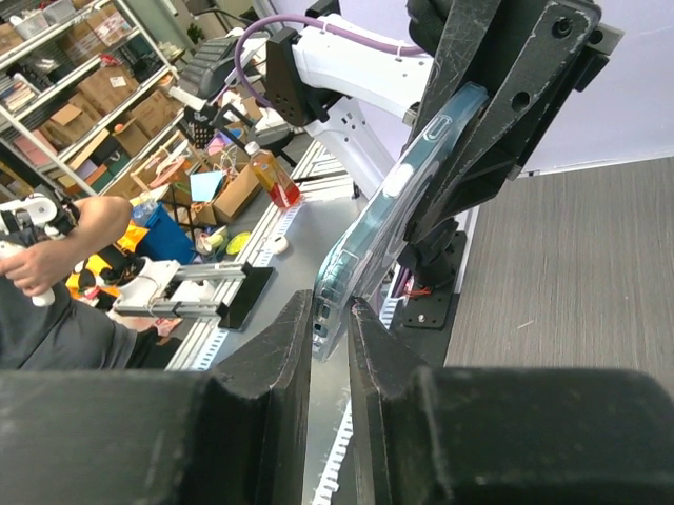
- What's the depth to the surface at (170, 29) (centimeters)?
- ~381.0 centimeters
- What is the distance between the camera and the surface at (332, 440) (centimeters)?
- ~57.6 centimeters
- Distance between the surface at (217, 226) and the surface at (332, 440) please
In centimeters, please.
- ~257.2 centimeters
